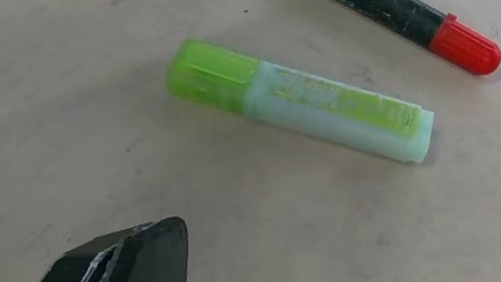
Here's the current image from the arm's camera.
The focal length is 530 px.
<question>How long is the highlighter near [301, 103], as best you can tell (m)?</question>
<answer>0.105 meters</answer>
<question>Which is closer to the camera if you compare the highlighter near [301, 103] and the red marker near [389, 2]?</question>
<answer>The highlighter</answer>
